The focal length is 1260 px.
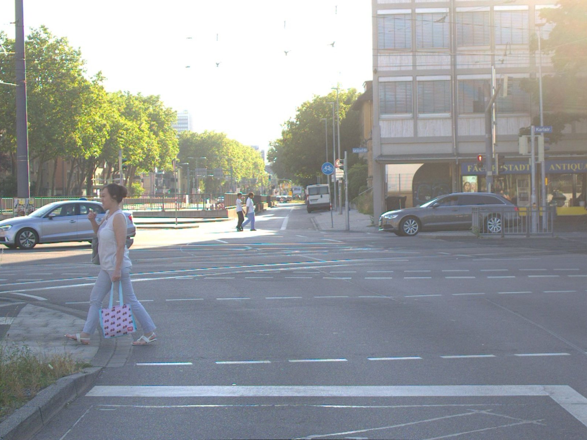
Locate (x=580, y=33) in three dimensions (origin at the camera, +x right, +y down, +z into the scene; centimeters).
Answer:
(1155, -744, 5045)

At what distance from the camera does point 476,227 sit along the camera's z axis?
42.7 meters

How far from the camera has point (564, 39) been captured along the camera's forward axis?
51833 millimetres

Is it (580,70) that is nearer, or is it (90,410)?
(90,410)

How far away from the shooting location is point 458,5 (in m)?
57.7

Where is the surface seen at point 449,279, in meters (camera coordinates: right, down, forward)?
(2.67, 1.01, 21.46)

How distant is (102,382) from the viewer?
32.7ft

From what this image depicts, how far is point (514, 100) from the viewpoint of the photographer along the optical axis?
57611mm

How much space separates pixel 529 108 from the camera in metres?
57.6

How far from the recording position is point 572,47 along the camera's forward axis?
53.7 metres

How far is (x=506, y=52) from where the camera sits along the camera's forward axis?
2265 inches

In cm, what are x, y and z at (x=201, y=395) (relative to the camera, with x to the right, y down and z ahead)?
(-68, 130, 935)

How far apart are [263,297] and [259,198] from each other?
37524 mm

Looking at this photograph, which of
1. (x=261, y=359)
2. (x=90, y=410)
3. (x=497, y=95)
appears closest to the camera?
(x=90, y=410)

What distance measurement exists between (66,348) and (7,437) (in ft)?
16.2

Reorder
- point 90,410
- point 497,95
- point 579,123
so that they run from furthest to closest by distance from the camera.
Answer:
point 579,123 > point 497,95 > point 90,410

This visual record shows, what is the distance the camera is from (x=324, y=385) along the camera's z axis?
996 centimetres

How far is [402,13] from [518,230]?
70.7 ft

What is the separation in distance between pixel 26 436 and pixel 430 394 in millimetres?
3305

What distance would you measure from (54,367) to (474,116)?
49.5 meters

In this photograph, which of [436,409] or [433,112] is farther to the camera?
[433,112]

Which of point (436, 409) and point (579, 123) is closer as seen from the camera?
point (436, 409)

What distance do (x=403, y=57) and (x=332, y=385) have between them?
49.1 m
